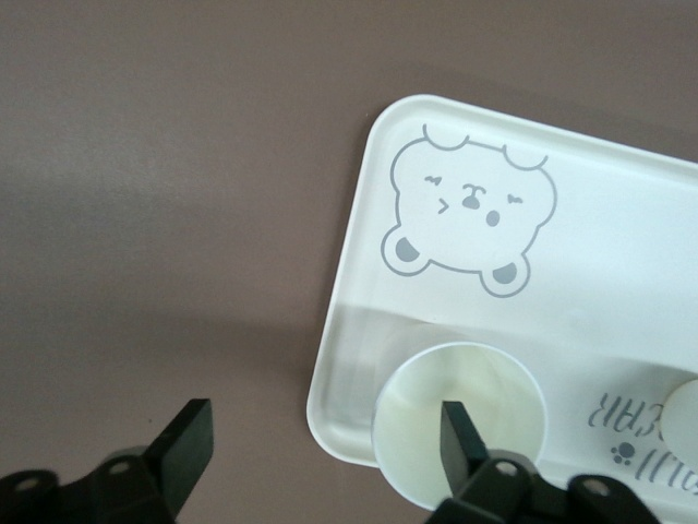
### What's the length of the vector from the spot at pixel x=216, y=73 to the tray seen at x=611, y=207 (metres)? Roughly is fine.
Approximately 0.25 m.

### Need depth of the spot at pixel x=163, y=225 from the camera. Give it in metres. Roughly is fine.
The depth is 0.25 m.

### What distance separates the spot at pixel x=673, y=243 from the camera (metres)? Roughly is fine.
I'd say 0.26 m.

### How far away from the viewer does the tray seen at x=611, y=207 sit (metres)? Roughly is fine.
I'd estimate 0.26 m.

